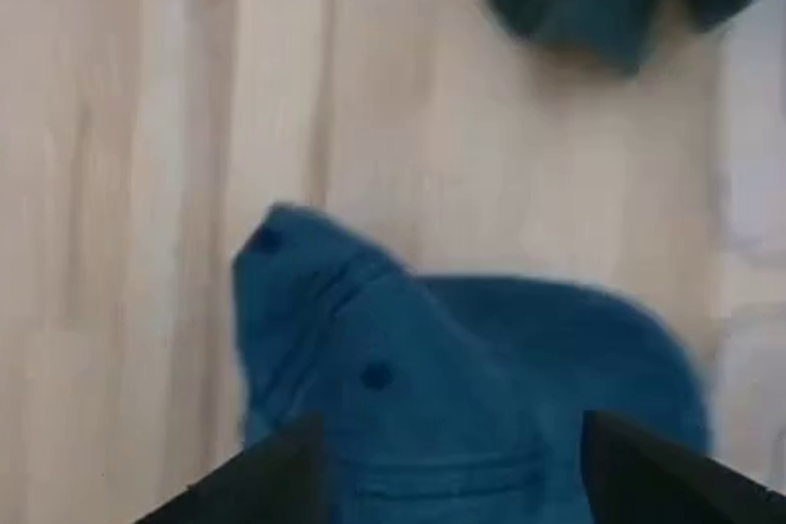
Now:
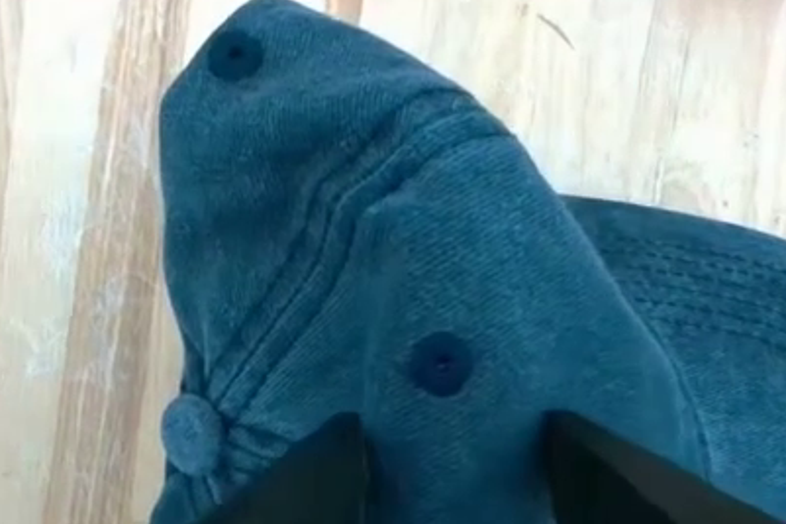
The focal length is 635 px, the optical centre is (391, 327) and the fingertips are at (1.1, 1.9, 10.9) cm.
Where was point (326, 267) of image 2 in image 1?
[319, 338]
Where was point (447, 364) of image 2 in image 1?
[383, 382]
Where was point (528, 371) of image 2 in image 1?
[420, 382]
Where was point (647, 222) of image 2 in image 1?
[505, 290]
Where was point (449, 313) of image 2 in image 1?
[381, 358]
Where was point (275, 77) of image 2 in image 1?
[288, 250]
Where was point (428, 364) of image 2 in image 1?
[371, 376]
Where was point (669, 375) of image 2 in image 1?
[496, 373]
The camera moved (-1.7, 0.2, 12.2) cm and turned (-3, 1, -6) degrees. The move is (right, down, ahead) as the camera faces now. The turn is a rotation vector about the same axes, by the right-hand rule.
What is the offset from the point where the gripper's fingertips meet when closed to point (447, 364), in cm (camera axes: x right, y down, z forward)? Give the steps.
Same point in image 1: (383, 382)
Lens distortion: small
With the camera's turn undone = (383, 382) rotated by (3, -1, 6) degrees = (368, 347)
Disparity in x = 368 − 447 = -79 px
Pixels from centre = 368 − 391 = -23 px
Depth = (focal length × move right − pixels from centre × move ahead) / disparity = (635 × (-1.7) − (-23) × 12.2) / (-79) = (-1079.5 − (-280.6)) / (-79) = -798.9 / (-79) = 10.1 cm
Right of the camera = (x − centre x) × depth / focal length = (447 − 391) × 10.1 / 635 = 0.9 cm
Down from the camera = (y − centre y) × depth / focal length = (364 − 327) × 10.1 / 635 = 0.6 cm
Offset = (right, down, depth) − fingertips = (0.9, 0.6, 10.1) − (1.1, 1.9, 10.9) = (-0.2, -1.3, -0.8) cm
Between the fingers? maybe
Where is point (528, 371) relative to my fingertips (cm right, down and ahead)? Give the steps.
Same point in image 1: (420, 382)
Lens distortion: small
With the camera's turn undone = (420, 382) rotated by (3, -1, 6) degrees = (405, 351)
Disparity in x = 405 − 528 = -123 px
Pixels from centre = 405 − 391 = 14 px
Depth = (focal length × move right − pixels from centre × move ahead) / disparity = (635 × (-1.7) − 14 × 12.2) / (-123) = (-1079.5 − 170.8) / (-123) = -1250.3 / (-123) = 10.2 cm
Right of the camera = (x − centre x) × depth / focal length = (528 − 391) × 10.2 / 635 = 2.2 cm
Down from the camera = (y − centre y) × depth / focal length = (371 − 327) × 10.2 / 635 = 0.7 cm
Offset = (right, down, depth) − fingertips = (2.2, 0.7, 10.2) − (1.1, 1.9, 10.9) = (1.1, -1.2, -0.7) cm
Between the fingers? maybe
